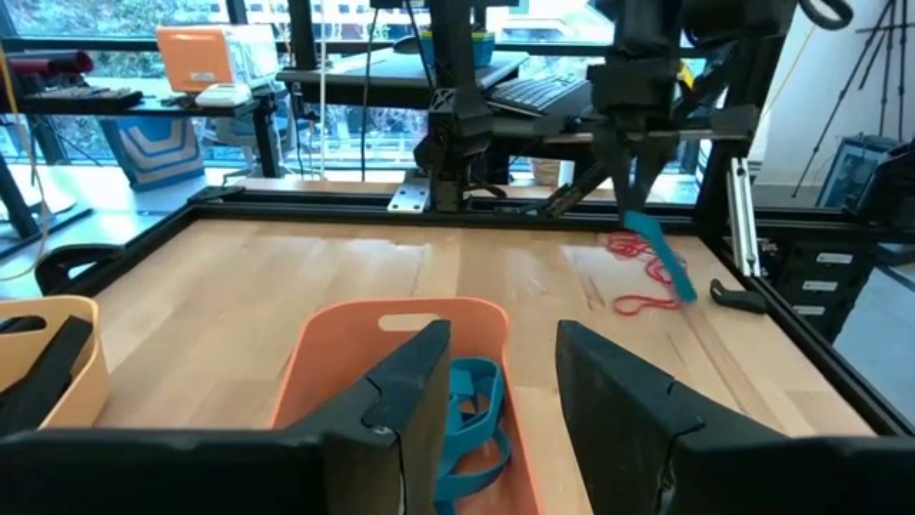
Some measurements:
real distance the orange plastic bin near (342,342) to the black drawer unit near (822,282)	66 centimeters
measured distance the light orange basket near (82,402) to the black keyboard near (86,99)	201 centimeters
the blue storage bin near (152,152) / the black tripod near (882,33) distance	456 centimeters
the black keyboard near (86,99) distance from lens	176 centimeters
